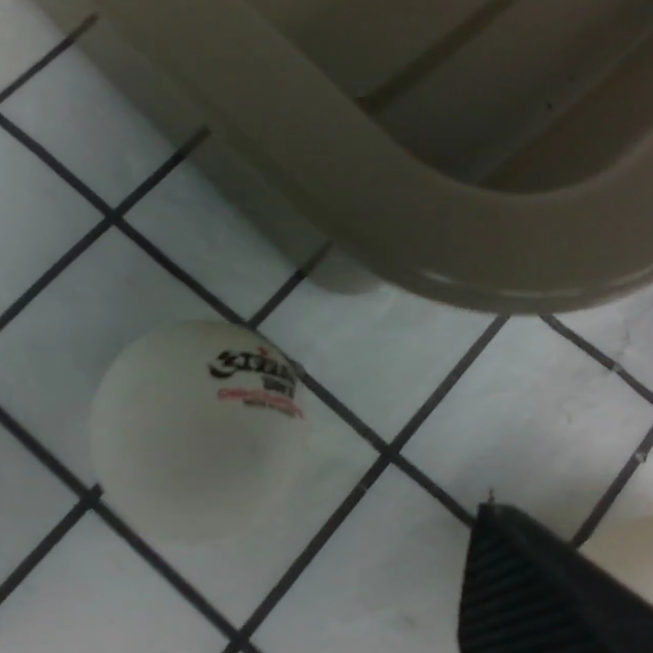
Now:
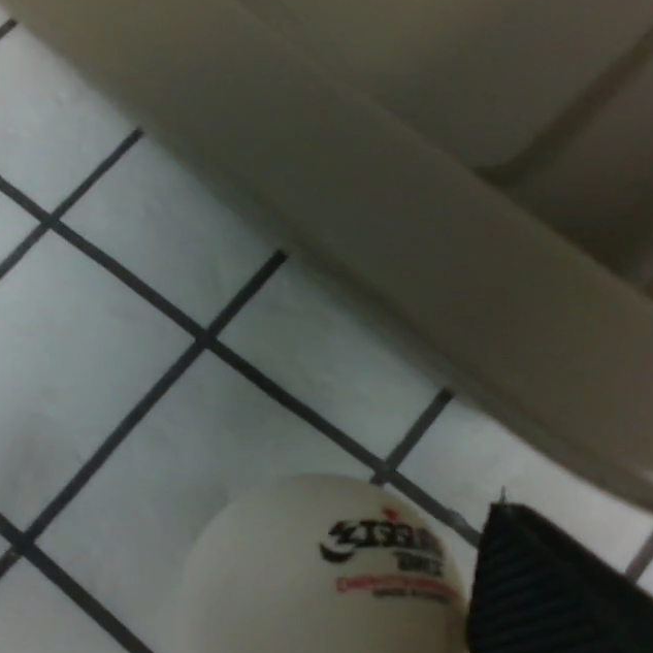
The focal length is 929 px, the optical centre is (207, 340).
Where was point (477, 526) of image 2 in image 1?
[316, 376]
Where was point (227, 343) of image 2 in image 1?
[130, 222]
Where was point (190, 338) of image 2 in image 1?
[100, 216]
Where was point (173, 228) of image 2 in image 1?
[92, 125]
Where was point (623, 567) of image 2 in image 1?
[423, 412]
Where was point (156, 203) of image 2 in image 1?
[79, 103]
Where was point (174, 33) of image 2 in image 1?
out of view
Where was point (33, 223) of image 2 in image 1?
out of view
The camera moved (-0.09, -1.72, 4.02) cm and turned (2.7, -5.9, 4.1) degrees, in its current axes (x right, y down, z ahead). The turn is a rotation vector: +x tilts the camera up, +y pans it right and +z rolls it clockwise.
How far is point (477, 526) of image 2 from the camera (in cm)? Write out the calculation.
In image 1: (316, 376)
Lens distortion: small
With the camera's turn undone = (316, 376) rotated by (-2.7, 5.9, -4.1) degrees = (419, 409)
Shift in y = 409 - 526 = -117 px
Pixels from centre = 409 - 340 = 69 px
Depth = (focal length * move down - pixels from centre * move ahead) / shift = (929 * (-1.72) - 69 * 4.02) / (-117) = (-1597.88 - 277.38) / (-117) = -1875.26 / (-117) = 16.0 cm
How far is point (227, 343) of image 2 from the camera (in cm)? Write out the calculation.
In image 1: (130, 222)
Lens distortion: small
With the camera's turn undone = (130, 222) rotated by (-2.7, 5.9, -4.1) degrees = (219, 269)
Shift in y = 269 - 343 = -74 px
Pixels from centre = 269 - 340 = -71 px
Depth = (focal length * move down - pixels from centre * move ahead) / shift = (929 * (-1.72) - (-71) * 4.02) / (-74) = (-1597.88 - (-285.42)) / (-74) = -1312.46 / (-74) = 17.7 cm
